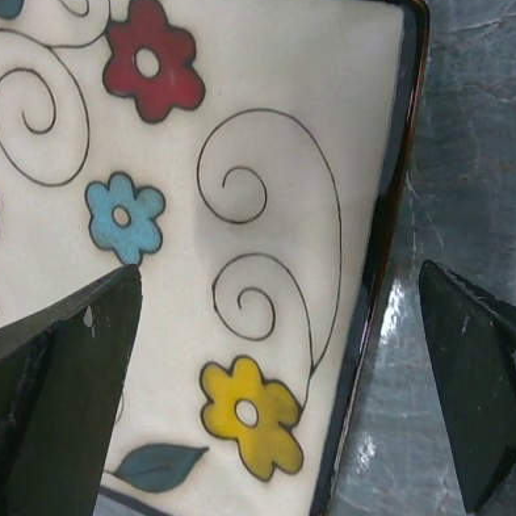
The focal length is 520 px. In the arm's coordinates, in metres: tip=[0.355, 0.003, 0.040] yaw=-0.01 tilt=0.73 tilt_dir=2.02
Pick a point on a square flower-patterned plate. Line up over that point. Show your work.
Square flower-patterned plate: pixel (92, 107)
Going straight down, the gripper lands at: (297, 262)
Offset right in the image ~ -0.075 m
Offset up in the image ~ 0.047 m
Image right, in the arm's axes = (cos(yaw), sin(yaw)) = (cos(-0.01), sin(-0.01)) = (1.000, -0.010)
Image up, in the arm's axes = (-sin(yaw), cos(yaw)) = (0.010, 1.000)
Move = offset right * image right + offset up * image up = -0.075 * (1.000, -0.010) + 0.047 * (0.010, 1.000) = (-0.075, 0.048) m
Target = tip + move = (0.355, 0.003) + (-0.075, 0.048) = (0.280, 0.051) m
Distance to move = sqrt((-0.075)**2 + 0.048**2) = 0.089 m
Lined up before moving (within 0.02 m)? 0.089 >= 0.02, so no
